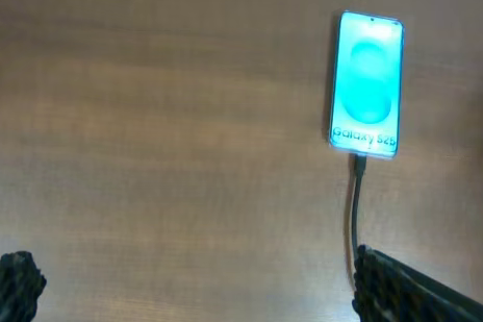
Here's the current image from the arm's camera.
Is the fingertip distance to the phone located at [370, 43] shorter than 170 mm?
no

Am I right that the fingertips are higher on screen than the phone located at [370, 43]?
no

